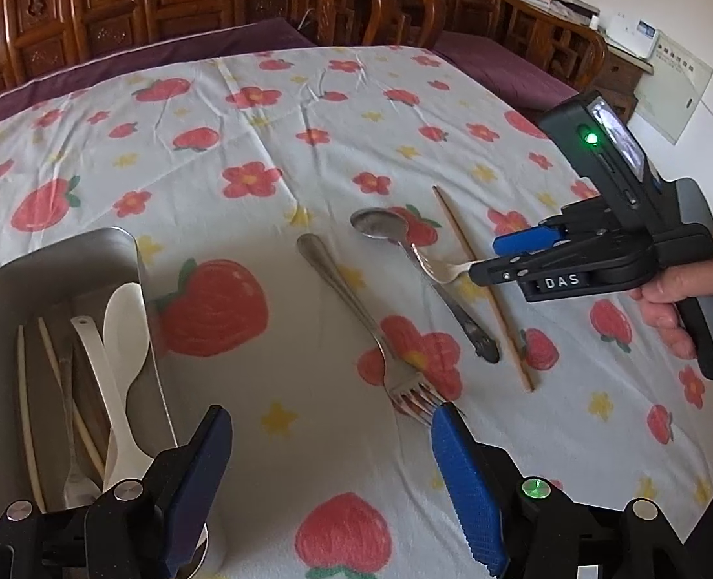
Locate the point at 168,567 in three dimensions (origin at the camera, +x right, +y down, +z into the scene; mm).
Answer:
(-35, 53, 55)

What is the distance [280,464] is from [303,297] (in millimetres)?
113

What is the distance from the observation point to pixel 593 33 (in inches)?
35.70

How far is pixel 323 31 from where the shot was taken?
34.79 inches

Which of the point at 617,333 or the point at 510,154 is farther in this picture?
the point at 510,154

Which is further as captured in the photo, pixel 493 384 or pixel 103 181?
pixel 103 181

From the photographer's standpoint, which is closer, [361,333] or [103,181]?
[361,333]

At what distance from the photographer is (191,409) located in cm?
20.7

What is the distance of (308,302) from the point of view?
266mm

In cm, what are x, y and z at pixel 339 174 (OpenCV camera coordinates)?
(-1.5, -10.7, 35.9)

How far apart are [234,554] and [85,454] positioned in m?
0.10

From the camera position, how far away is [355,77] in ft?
1.70

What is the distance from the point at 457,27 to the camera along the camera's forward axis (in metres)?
1.24

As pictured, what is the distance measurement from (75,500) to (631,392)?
38.8 cm

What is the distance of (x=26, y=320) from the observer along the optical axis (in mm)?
212

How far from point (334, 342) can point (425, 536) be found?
0.13m

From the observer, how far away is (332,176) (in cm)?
35.6

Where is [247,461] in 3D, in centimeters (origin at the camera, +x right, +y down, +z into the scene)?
(-5.8, 9.3, 19.5)

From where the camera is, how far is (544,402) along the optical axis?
24.3 centimetres

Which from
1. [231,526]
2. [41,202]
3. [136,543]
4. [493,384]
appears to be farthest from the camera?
[41,202]

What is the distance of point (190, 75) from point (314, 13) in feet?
2.09

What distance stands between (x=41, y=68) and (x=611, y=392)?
56.62 inches

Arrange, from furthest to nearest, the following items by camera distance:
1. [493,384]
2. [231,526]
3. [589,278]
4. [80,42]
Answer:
[80,42] → [493,384] → [589,278] → [231,526]
